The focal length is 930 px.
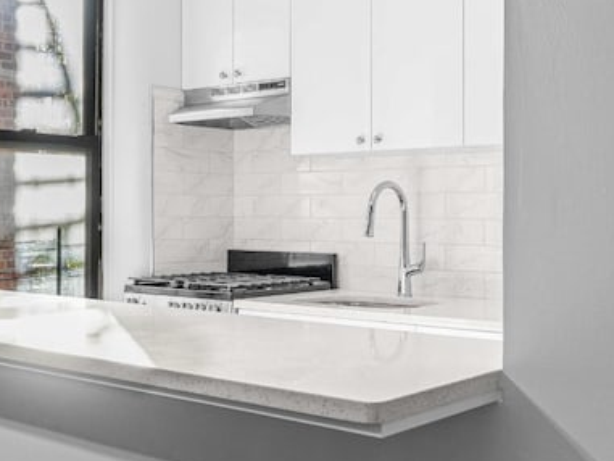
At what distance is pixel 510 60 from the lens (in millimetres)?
1386

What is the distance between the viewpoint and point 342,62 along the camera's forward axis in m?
3.65

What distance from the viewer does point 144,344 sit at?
1652 millimetres

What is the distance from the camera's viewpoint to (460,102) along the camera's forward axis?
331cm

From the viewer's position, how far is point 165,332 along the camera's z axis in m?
1.81

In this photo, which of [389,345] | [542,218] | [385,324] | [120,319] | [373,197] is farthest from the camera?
[373,197]

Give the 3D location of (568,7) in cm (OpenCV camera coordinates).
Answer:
(37, -32, 132)

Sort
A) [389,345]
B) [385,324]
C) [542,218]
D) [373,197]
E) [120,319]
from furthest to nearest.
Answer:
[373,197] → [385,324] → [120,319] → [389,345] → [542,218]

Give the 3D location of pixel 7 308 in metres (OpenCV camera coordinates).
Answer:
(-0.72, 0.19, 2.22)

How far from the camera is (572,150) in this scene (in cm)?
132

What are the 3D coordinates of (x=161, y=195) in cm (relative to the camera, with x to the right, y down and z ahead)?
(-65, -15, 412)

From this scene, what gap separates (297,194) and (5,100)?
1331 mm

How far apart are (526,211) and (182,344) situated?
2.16 feet

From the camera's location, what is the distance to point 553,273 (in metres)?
1.34

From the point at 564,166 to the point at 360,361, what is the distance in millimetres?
434

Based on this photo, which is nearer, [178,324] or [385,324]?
[178,324]

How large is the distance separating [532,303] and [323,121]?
2.43 m

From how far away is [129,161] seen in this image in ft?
13.2

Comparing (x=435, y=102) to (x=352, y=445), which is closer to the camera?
(x=352, y=445)

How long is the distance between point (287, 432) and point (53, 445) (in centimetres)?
72

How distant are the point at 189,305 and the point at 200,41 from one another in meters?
1.27

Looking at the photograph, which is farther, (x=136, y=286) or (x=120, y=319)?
(x=136, y=286)

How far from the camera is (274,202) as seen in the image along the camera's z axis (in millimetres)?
4307
